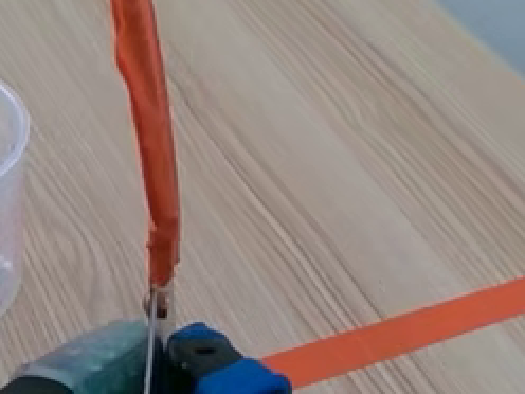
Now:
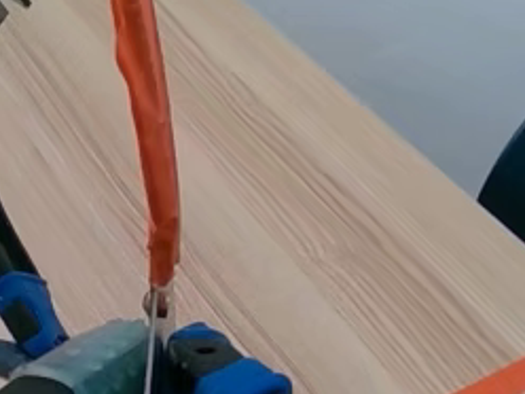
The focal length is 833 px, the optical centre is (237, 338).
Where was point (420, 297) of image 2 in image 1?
[474, 178]
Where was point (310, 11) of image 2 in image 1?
out of view
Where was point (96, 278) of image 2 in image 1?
[90, 111]
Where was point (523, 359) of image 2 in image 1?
out of view
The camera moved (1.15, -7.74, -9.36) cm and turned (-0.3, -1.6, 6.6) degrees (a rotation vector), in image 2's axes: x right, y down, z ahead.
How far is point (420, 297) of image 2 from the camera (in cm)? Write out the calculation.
Same point in image 1: (474, 178)
Lens distortion: small
Without the rotation = (474, 178) rotated by (0.3, 1.6, -6.6) degrees = (479, 144)
Disparity in y = 144 - 297 = -153 px
Pixels from centre = 144 - 338 = -194 px
Depth = (focal length * move down - pixels from centre * move ahead) / disparity = (833 * (-7.74) - (-194) * (-9.36)) / (-153) = (-6447.42 - 1815.84) / (-153) = -8263.26 / (-153) = 54.0 cm
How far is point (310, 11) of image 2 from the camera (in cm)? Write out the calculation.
Same point in image 1: out of view, so can't triangulate
Depth by eye ~ 100.4 cm
